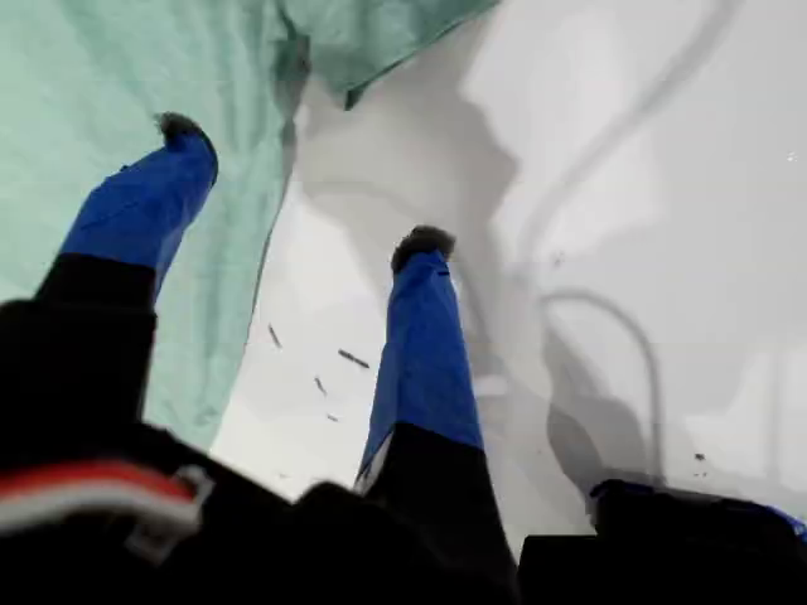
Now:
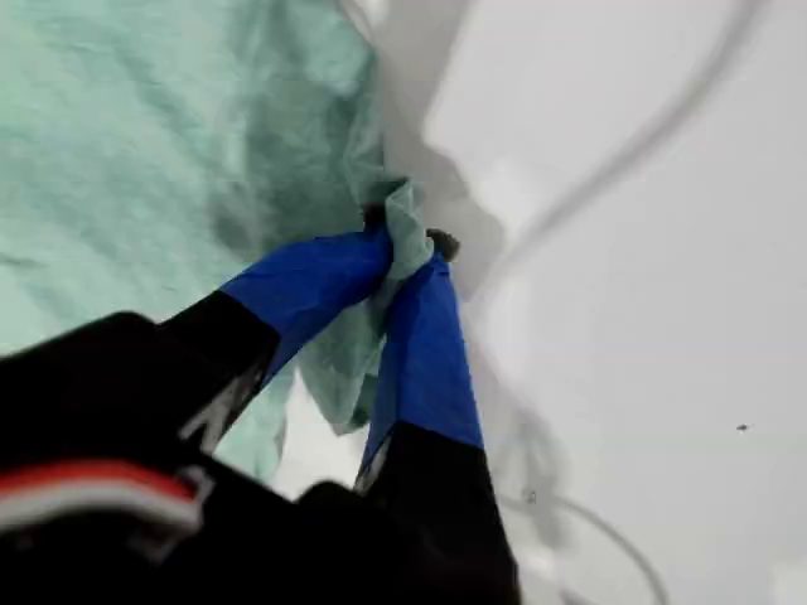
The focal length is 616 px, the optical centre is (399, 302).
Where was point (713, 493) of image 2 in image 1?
[751, 255]
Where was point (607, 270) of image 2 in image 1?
out of view
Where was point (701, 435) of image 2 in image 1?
[753, 177]
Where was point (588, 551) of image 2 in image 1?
[598, 343]
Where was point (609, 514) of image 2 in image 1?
[629, 294]
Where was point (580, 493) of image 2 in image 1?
[601, 270]
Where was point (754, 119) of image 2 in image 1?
out of view
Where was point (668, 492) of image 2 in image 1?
[701, 258]
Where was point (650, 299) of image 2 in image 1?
out of view
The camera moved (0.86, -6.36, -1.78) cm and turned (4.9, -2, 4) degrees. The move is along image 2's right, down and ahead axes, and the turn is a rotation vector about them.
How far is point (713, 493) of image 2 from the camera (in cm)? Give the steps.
Match in image 1: (751, 255)
Lens distortion: small
With the camera's turn undone = (751, 255) rotated by (-4.9, 2, -4) degrees = (776, 282)
Disparity in y = 282 − 493 = -211 px
Pixels from centre = 282 − 302 = -20 px
Depth = (focal length × move down − pixels from centre × move ahead) / disparity = (616 × (-6.36) − (-20) × (-1.78)) / (-211) = (-3917.76 − 35.6) / (-211) = -3953.36 / (-211) = 18.7 cm
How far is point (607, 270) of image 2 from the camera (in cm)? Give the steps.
Match in image 1: out of view, so can't triangulate
Estimated depth ≈ 16.3 cm
